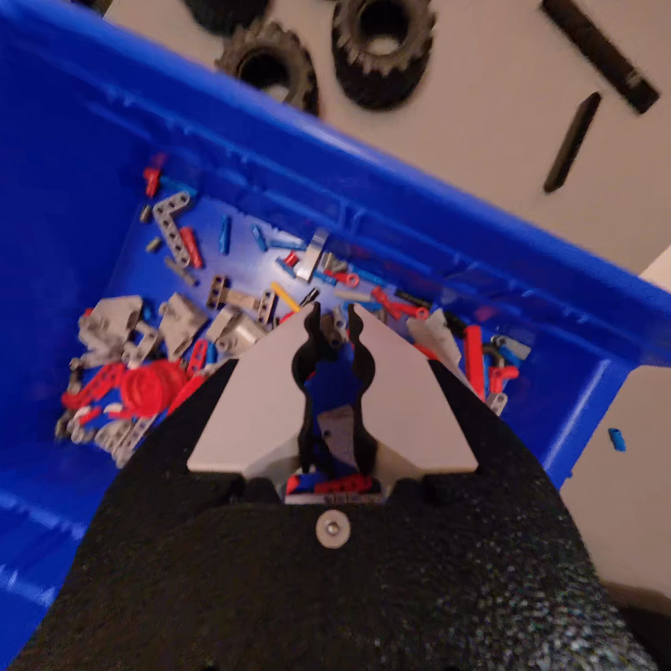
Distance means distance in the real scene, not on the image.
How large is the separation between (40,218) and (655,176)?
13.30 inches

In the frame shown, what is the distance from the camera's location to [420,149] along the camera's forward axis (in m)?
0.173

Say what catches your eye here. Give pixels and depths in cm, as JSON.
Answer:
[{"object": "small blue pin", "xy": [616, 438], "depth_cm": 18.3}, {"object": "blue bin", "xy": [326, 152], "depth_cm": 8.2}]

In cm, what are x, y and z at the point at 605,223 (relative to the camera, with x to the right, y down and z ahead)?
(16.7, -6.9, 17.4)

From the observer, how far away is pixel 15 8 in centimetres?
8.1

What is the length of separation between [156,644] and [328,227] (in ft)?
0.436

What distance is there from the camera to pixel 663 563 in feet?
0.636

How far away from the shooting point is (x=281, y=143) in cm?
8.7

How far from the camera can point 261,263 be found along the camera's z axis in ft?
0.591

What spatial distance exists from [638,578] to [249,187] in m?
0.350

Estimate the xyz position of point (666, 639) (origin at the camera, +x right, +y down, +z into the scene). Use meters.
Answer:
(0.206, 0.190, 0.176)

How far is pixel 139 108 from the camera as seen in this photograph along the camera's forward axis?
10.5 centimetres

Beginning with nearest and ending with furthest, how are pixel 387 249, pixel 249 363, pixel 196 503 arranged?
pixel 196 503, pixel 249 363, pixel 387 249

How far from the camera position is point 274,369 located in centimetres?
9.2

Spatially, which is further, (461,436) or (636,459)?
(636,459)

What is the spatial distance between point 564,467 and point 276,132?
7.40 inches

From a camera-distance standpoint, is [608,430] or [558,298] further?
[608,430]

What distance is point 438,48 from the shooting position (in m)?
0.167
